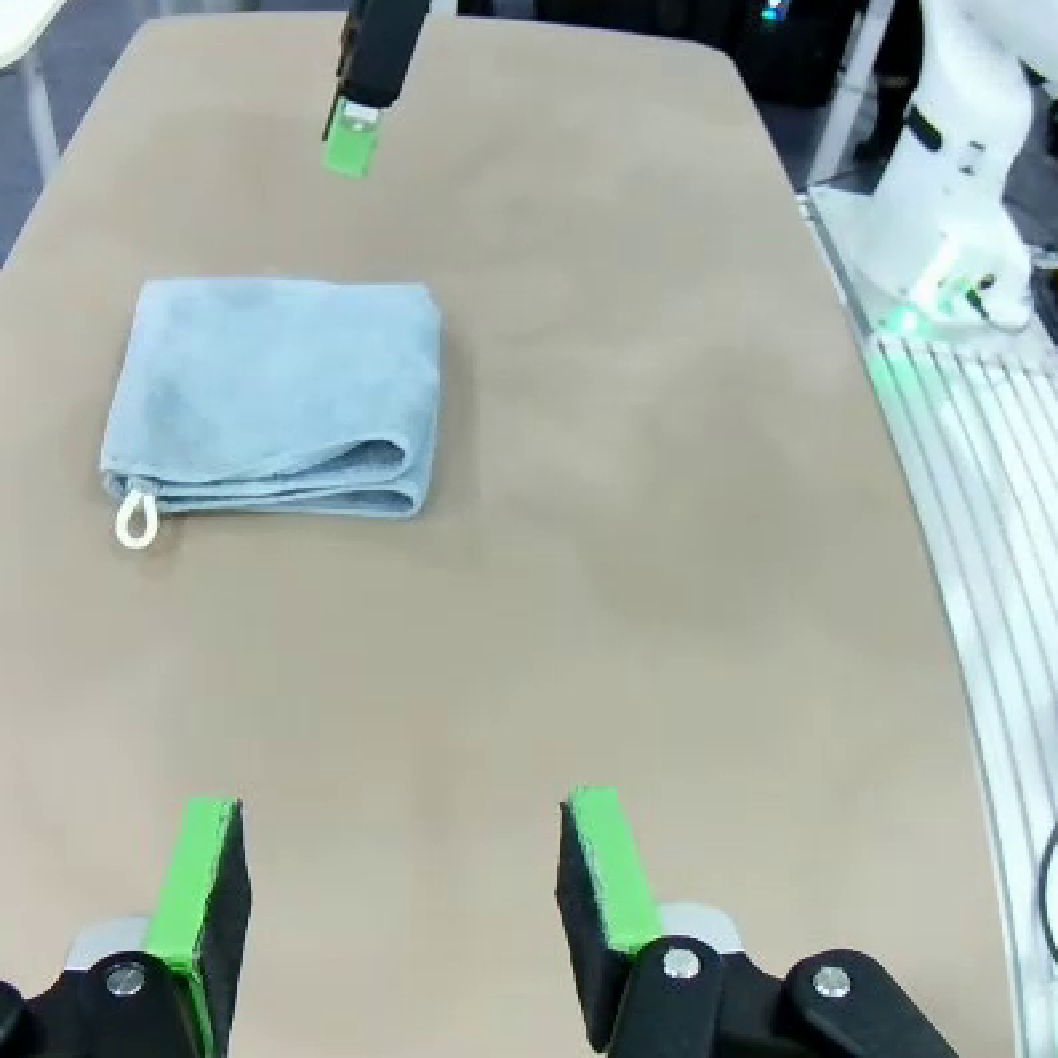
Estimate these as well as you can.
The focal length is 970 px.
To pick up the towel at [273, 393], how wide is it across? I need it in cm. 19 cm
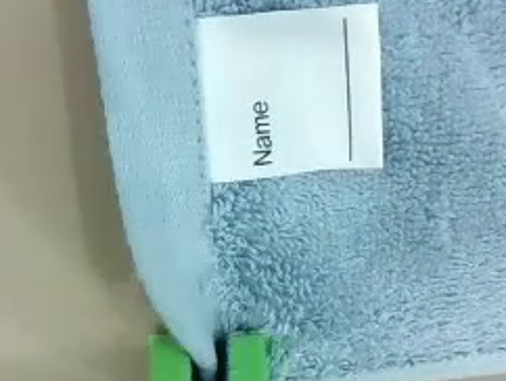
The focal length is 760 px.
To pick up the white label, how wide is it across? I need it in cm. 3 cm
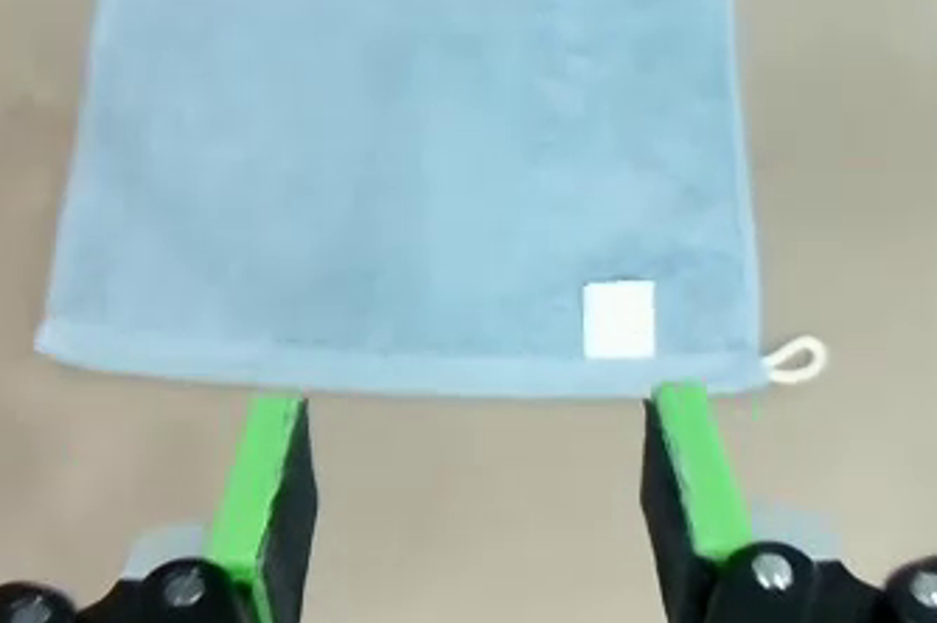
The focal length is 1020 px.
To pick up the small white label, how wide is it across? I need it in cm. 3 cm
